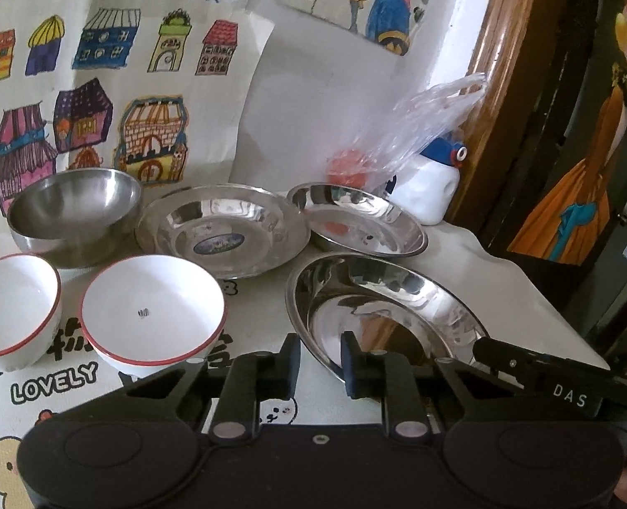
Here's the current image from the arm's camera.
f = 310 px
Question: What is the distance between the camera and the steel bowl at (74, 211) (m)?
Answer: 0.217 m

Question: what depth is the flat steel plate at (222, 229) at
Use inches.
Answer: 12.0 in

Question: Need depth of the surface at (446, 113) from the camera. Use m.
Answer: 0.343 m

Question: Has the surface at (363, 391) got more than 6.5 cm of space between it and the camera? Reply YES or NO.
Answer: YES

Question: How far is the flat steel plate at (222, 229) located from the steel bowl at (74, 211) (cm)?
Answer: 15.1 cm

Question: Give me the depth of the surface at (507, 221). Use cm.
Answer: 67.2 cm

